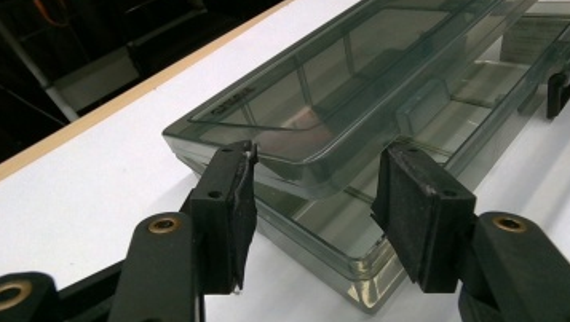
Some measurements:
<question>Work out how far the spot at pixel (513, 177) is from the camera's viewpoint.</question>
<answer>It's roughly 159 mm from the lens.</answer>
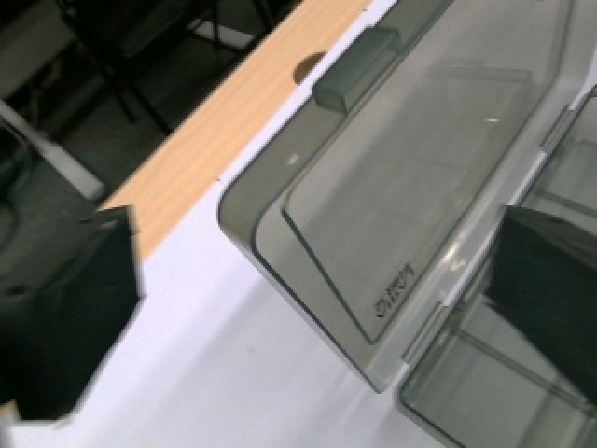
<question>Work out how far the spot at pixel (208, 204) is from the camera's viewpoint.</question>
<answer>It's roughly 299 mm from the lens.</answer>
